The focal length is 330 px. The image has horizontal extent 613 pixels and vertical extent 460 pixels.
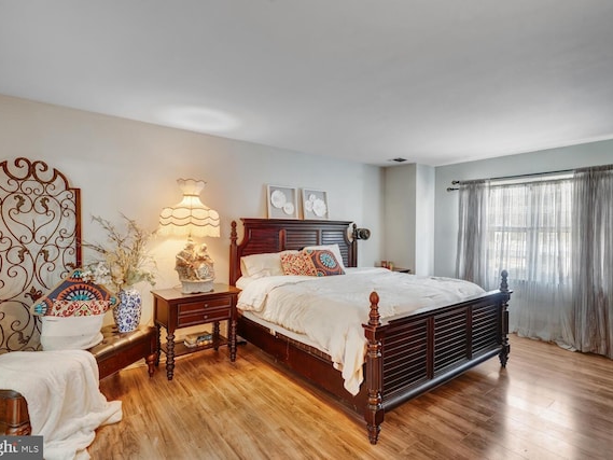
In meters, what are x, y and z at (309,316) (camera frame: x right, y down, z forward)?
(0.03, 0.66, 2.53)

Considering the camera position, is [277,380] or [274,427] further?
[277,380]

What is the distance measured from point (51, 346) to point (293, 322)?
1722 mm

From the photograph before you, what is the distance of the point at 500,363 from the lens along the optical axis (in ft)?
10.8

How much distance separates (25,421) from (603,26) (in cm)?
370

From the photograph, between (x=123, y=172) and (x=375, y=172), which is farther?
(x=375, y=172)

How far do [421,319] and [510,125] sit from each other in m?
2.17

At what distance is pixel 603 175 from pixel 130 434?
5032 mm

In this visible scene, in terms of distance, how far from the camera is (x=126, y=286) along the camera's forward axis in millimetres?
2865

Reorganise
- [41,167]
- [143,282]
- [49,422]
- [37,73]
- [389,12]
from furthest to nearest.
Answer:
[143,282] > [41,167] > [37,73] > [49,422] > [389,12]

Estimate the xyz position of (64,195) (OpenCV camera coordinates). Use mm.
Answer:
(-2106, -300, 2903)

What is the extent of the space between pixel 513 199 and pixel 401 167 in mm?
1659

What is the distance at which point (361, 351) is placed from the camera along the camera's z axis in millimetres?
2114

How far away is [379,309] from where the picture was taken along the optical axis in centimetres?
233

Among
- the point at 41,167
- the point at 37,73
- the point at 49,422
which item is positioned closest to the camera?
the point at 49,422

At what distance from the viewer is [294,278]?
11.0ft

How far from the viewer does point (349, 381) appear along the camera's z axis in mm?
2139

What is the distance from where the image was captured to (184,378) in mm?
2984

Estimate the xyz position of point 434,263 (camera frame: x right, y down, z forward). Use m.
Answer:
(2.10, 0.55, 5.33)

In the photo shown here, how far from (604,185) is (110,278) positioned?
16.4 ft

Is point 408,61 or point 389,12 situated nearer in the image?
point 389,12

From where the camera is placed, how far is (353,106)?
2.80 m

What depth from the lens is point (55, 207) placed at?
2.86m
